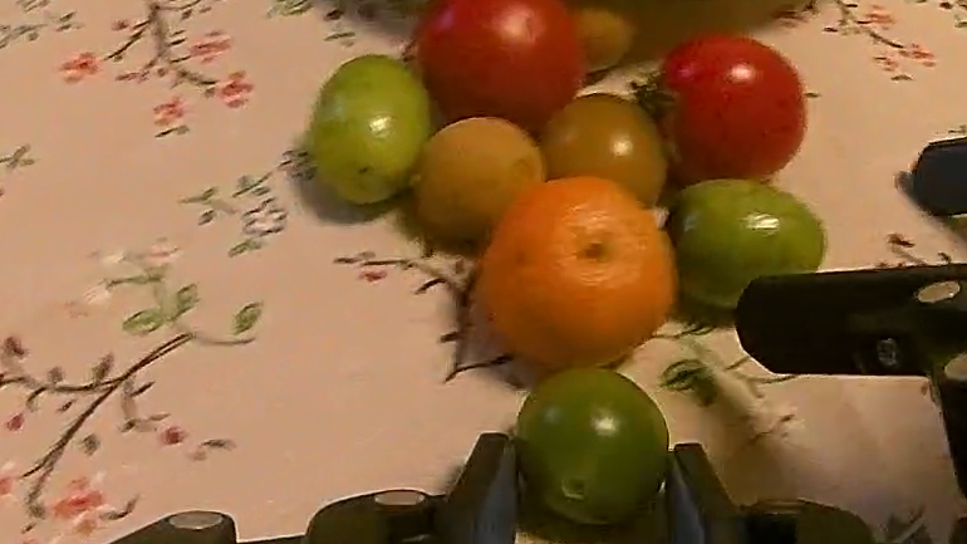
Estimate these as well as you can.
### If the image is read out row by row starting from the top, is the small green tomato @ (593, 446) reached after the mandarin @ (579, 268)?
yes

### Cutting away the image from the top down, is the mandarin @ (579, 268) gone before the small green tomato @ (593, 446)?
yes

